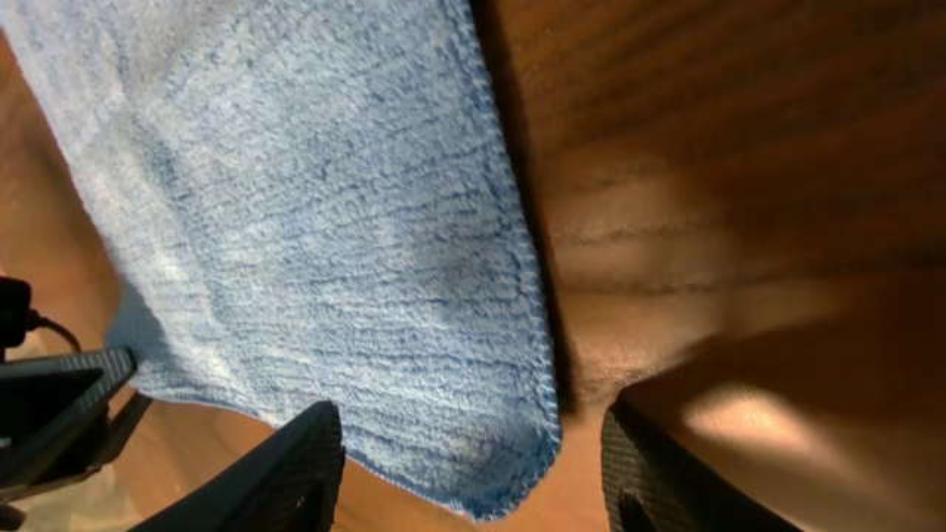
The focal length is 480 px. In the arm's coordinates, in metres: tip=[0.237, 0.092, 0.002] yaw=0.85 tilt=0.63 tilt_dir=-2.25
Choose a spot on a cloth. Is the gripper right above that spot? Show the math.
Cloth: at (274, 124)
Where the gripper would land: (498, 409)
Offset right in the image ≈ -0.070 m
Offset up in the image ≈ 0.052 m
Image right, in the arm's axes = (cos(yaw), sin(yaw)) = (cos(0.85), sin(0.85)) = (0.660, 0.751)
Image up, in the arm's axes = (-sin(yaw), cos(yaw)) = (-0.751, 0.660)
Move = offset right · image right + offset up · image up = -0.070 · (0.660, 0.751) + 0.052 · (-0.751, 0.660) = (-0.085, -0.018) m
New position = tip + move = (0.237, 0.092) + (-0.085, -0.018) = (0.152, 0.074) m
Length of the move = √((-0.085)² + (-0.018)²) = 0.087 m
Lined up (within 0.02 m)? 0.087 ≥ 0.02, so no
